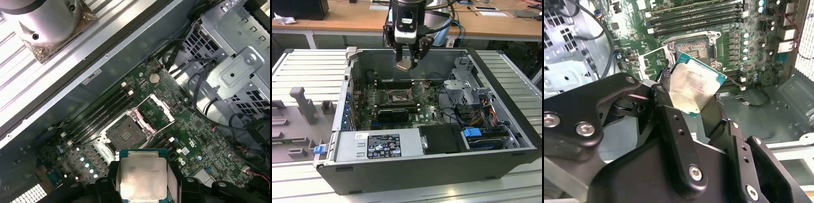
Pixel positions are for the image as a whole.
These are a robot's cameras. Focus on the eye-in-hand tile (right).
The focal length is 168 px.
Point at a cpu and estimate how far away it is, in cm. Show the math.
Location: (693, 87)
Edge pixels: (670, 75), (711, 97)
Apparent size = sqrt((711 - 670)**2 + (97 - 75)**2) = 47 px
Physical size ~ 4.2 cm
Distance from the camera = focal length * physical size / apparent size = 168 * 4.2 / 47 = 15.0 cm
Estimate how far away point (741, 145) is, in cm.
9.5
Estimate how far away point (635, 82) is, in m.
0.104
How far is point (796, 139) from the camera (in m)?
0.222
